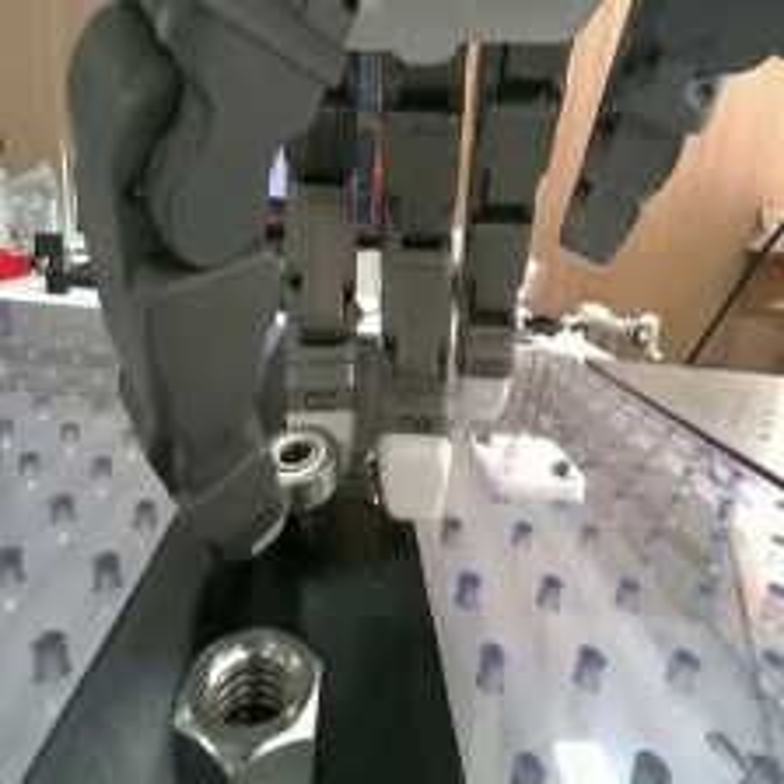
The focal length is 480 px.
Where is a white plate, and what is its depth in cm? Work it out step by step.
Location: (530, 470)
Edge pixels: (479, 463), (580, 471)
Size in pixels = √((580 - 479)² + (471 - 463)²) = 101 px
True size ≈ 4.0 cm
Distance = focal length · true size / size in pixels = 480 · 4.0 / 101 = 19.0 cm
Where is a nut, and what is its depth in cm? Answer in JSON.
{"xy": [250, 698], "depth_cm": 7.2}
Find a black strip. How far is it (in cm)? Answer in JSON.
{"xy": [376, 656], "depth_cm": 9.9}
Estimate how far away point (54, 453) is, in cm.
17.3
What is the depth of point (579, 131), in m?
2.58
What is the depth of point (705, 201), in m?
2.72
